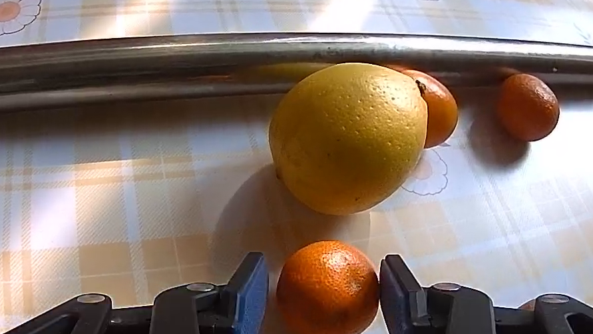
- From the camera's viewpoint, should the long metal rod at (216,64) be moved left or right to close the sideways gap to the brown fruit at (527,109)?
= right
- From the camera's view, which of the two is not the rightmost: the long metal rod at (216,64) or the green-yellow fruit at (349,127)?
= the long metal rod
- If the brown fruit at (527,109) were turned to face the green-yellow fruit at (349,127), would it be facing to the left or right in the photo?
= left
